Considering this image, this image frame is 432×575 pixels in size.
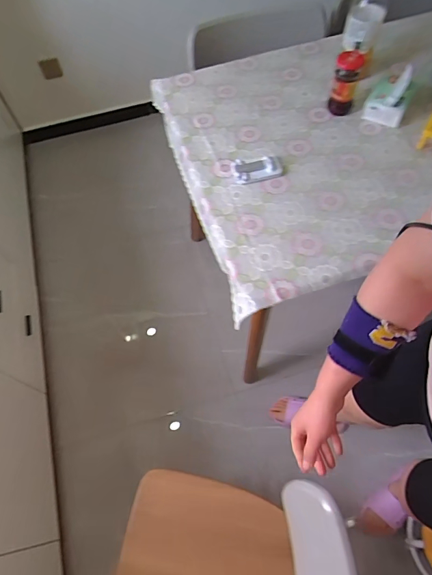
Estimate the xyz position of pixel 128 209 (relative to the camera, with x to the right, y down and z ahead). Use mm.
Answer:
(-392, -347, 1750)

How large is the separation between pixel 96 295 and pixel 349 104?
124.4 centimetres

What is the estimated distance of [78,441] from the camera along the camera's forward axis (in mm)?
1481

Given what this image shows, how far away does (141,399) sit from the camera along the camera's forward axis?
4.958 feet

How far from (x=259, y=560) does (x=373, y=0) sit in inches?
50.59

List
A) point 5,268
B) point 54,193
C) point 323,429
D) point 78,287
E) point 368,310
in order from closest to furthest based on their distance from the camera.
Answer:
point 368,310 → point 323,429 → point 5,268 → point 78,287 → point 54,193

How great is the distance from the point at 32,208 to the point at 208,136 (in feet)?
4.41

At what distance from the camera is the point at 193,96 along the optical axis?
1.08m

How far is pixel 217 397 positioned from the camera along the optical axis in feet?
4.94

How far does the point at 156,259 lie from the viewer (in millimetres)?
1769

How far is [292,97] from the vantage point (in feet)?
3.44

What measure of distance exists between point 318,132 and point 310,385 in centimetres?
88.7

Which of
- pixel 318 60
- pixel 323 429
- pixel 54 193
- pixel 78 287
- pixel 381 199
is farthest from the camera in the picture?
pixel 54 193

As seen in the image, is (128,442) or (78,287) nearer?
(128,442)

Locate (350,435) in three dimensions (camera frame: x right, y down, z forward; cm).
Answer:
(46.0, 50.7, 134.3)

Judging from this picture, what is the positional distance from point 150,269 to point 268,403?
2.555 feet

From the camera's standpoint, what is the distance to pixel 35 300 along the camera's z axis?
154.3cm

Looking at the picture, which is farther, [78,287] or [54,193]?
[54,193]

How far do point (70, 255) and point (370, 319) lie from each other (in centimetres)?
151.7

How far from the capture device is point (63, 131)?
205.1 cm

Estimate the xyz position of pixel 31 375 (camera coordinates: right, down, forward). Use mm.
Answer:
(-640, 304, 1357)

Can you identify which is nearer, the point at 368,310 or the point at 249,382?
the point at 368,310

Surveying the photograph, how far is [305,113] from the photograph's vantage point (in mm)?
1006
